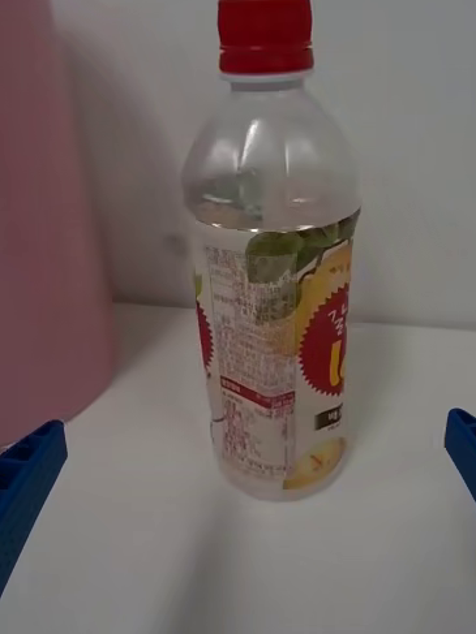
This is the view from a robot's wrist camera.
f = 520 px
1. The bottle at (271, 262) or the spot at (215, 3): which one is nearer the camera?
the bottle at (271, 262)
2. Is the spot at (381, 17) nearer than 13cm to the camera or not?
no
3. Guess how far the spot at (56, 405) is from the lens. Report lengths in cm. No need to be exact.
29cm
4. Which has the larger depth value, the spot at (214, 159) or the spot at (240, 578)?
the spot at (240, 578)
